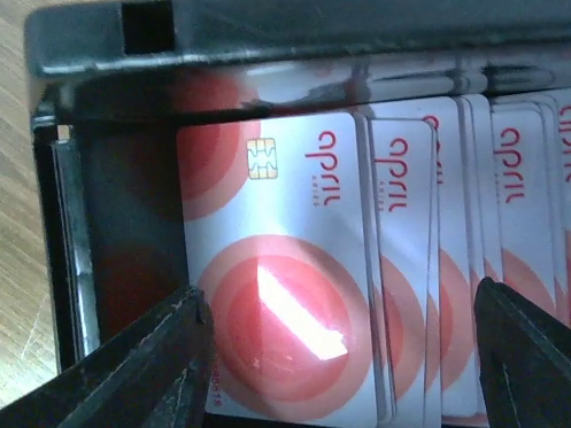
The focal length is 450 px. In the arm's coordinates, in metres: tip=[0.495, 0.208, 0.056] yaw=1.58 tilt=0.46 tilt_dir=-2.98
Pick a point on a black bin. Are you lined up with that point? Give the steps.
Black bin: at (352, 9)
Spot straight below the gripper: (349, 284)
Gap right in the image: about 0.003 m
Gap up in the image: about 0.050 m
Image right, in the arm's axes = (cos(yaw), sin(yaw)) = (cos(1.58), sin(1.58)) = (-0.009, 1.000)
Image up, in the arm's axes = (-sin(yaw), cos(yaw)) = (-1.000, -0.009)
Move = gap right * image right + gap up * image up = 0.003 * (-0.009, 1.000) + 0.050 * (-1.000, -0.009) = (-0.050, 0.003) m
Target = tip + move = (0.495, 0.208) + (-0.050, 0.003) = (0.445, 0.211) m
Distance to move = sqrt((-0.050)^2 + 0.003^2) = 0.050 m
Lined up (within 0.02 m)? 0.050 >= 0.02, so no
